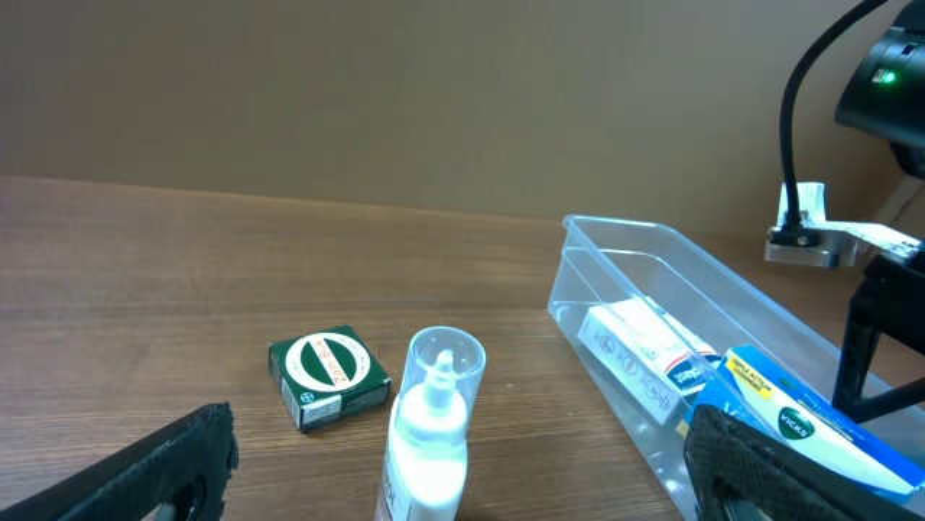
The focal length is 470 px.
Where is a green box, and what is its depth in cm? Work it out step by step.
Pixel: (333, 381)
Opposite edges: (281, 389), (372, 357)
Size in the image = sqrt((372 - 281)^2 + (389 - 357)^2) = 96 px
Real size: about 6.4 cm
Distance from the camera = focal length * real size / size in the image = 470 * 6.4 / 96 = 31.3 cm
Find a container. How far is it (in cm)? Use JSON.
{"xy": [630, 259], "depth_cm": 48.7}
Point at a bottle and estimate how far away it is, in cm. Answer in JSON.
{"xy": [425, 463], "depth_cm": 17.9}
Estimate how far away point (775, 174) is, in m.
0.77
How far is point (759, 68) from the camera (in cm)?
65.1
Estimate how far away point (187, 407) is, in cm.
29.6
